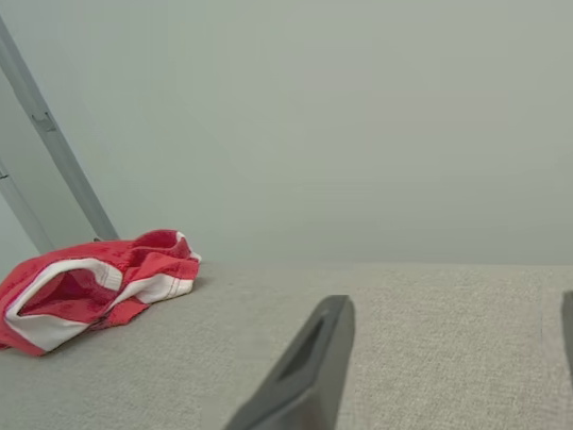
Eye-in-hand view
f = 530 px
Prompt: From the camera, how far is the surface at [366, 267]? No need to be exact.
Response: Roughly 46 centimeters.

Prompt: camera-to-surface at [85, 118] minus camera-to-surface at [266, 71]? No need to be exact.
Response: The gap is 25 centimeters.

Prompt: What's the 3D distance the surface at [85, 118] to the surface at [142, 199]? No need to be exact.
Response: Somewhere around 15 centimeters.

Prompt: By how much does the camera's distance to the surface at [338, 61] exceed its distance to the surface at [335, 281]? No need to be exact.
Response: It's 22 centimeters farther away.

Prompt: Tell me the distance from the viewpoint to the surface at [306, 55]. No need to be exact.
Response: Roughly 69 centimeters from the viewpoint.

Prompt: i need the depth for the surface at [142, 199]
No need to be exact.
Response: Approximately 101 centimeters.

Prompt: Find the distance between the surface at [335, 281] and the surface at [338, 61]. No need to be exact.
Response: Best guess: 33 centimeters.

